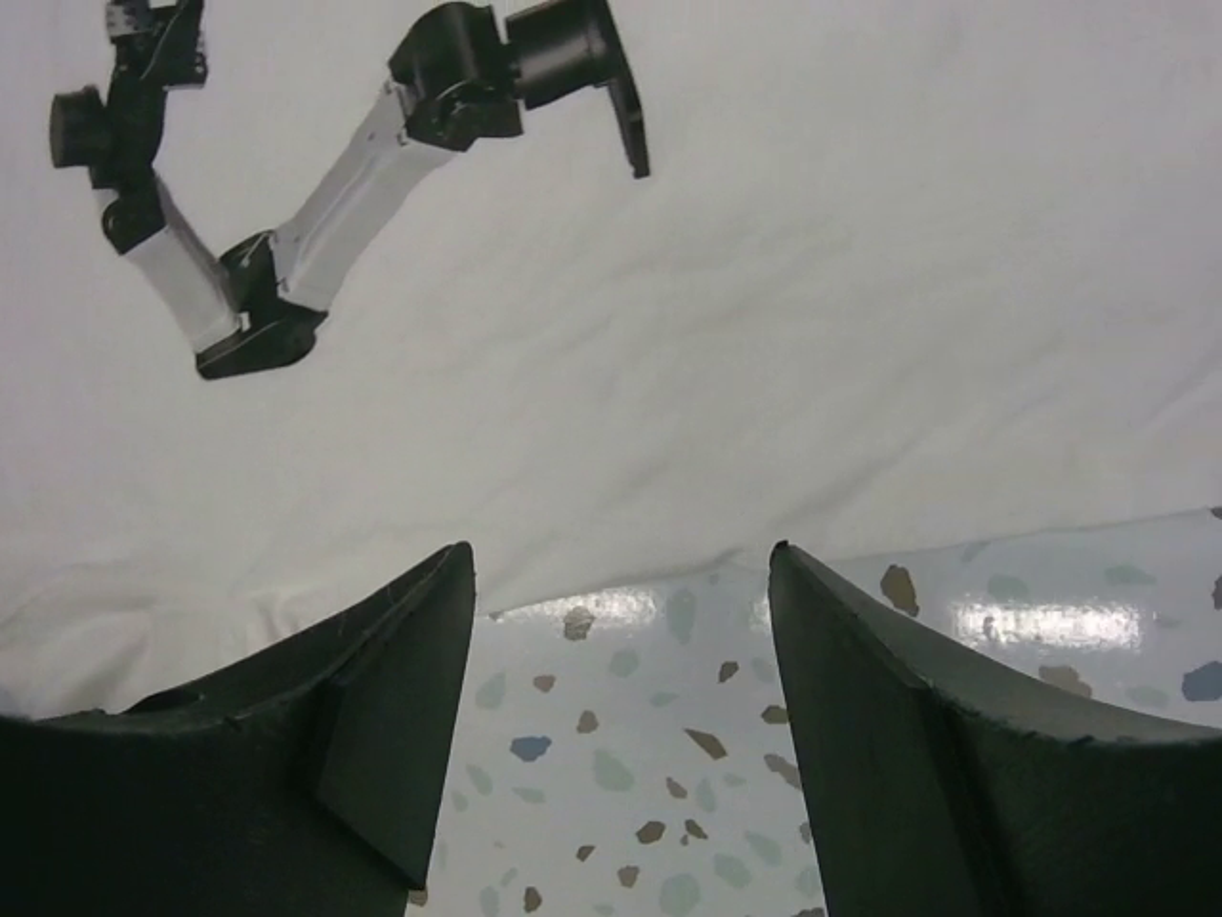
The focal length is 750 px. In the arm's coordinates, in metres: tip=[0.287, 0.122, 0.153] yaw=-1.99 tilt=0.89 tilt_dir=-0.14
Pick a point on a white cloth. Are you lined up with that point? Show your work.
White cloth: pixel (902, 304)
Going straight down, the gripper lands at: (746, 505)
Error right in the picture ~ 0.055 m
Error up in the picture ~ 0.071 m
Picture right, in the arm's axes = (cos(yaw), sin(yaw)) = (cos(-1.99), sin(-1.99)) = (-0.407, -0.913)
Picture up, in the arm's axes = (-sin(yaw), cos(yaw)) = (0.913, -0.407)
Move = error right * picture right + error up * picture up = 0.055 * (-0.407, -0.913) + 0.071 * (0.913, -0.407) = (0.042, -0.079) m
Goal = tip + move = (0.287, 0.122) + (0.042, -0.079) = (0.329, 0.043) m
Length of the move = sqrt(0.042**2 + (-0.079)**2) = 0.089 m
Lined up (within 0.02 m)? 0.089 >= 0.02, so no
